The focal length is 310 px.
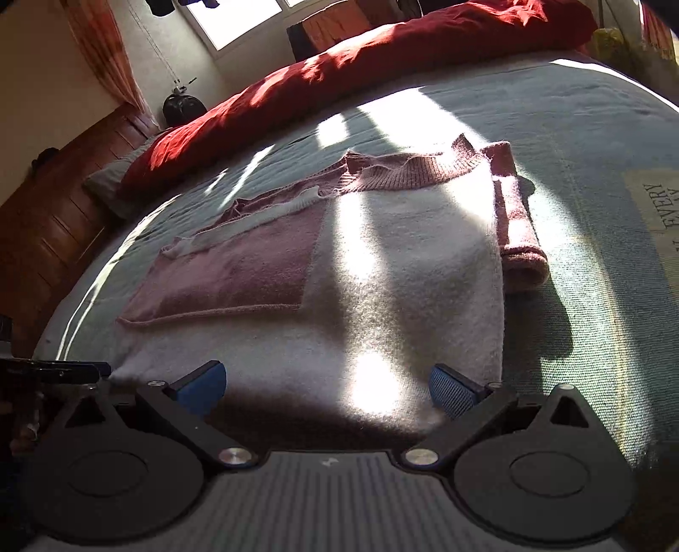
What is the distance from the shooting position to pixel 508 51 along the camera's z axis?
19.53 inches

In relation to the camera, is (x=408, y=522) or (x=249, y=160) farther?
(x=249, y=160)

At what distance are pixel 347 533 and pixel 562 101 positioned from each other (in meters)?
0.497

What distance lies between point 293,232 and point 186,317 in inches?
5.31

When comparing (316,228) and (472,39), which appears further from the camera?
(472,39)

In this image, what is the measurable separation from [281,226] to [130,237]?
2.691 ft

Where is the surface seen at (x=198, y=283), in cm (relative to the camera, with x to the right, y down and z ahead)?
(-13.7, -0.9, 31.2)

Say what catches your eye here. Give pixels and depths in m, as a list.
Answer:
- red duvet (382, 55): 0.600 m

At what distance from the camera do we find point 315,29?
1.391 m

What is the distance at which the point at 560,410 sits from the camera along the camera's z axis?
0.235 ft

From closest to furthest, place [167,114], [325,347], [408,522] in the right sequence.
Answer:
[408,522], [325,347], [167,114]

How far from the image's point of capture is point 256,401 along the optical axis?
19.5 cm

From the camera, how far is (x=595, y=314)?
13.2 cm

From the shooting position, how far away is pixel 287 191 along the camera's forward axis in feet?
1.290

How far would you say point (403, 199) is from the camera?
0.249 m

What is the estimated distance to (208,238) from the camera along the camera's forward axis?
1.313 feet

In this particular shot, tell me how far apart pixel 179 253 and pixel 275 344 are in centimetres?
28.9

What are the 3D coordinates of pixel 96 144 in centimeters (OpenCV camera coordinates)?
(-125.2, -79.7, 122.1)
